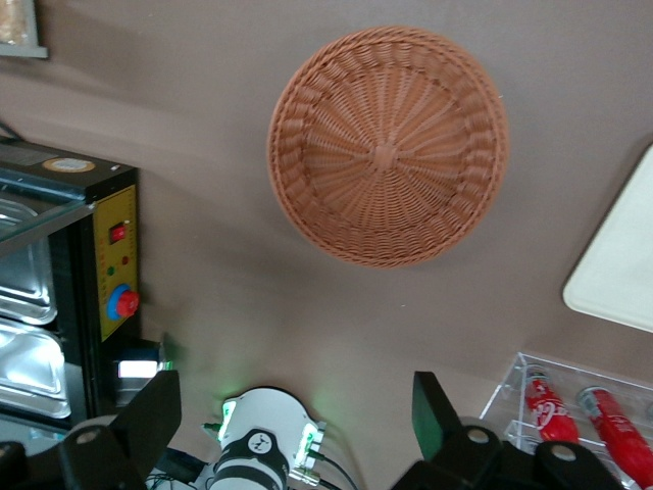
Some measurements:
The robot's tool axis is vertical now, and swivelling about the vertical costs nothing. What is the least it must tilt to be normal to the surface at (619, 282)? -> 0°.
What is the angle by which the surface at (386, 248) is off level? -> 55°.
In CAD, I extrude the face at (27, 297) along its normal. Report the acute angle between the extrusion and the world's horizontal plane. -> 85°.
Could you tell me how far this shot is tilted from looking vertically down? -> 25°.
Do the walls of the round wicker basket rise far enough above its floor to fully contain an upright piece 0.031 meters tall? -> Yes.
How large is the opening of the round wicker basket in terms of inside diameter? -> 0.275 meters.
